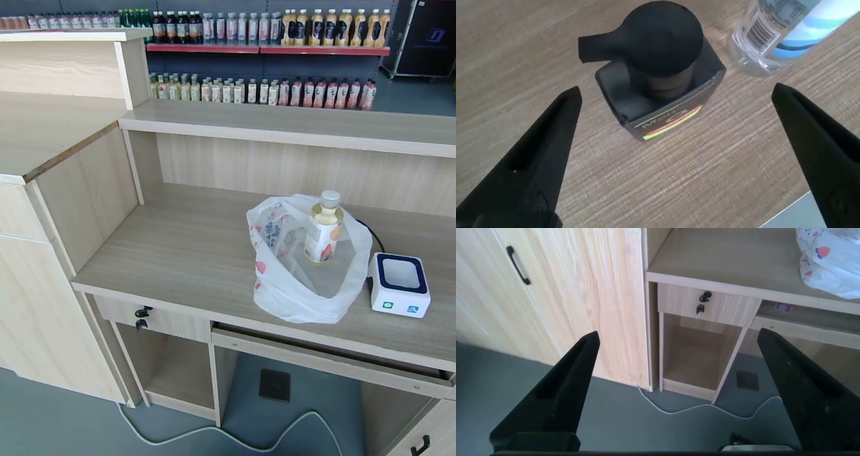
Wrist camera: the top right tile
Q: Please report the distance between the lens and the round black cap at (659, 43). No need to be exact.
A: 9 centimeters.
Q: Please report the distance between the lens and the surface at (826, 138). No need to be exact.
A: 8 centimeters.
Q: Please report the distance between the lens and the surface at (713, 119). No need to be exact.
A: 21 centimeters.
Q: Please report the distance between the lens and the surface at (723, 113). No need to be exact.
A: 22 centimeters.
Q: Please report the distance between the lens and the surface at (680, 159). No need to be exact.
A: 21 centimeters.
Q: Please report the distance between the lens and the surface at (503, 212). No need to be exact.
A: 6 centimeters.
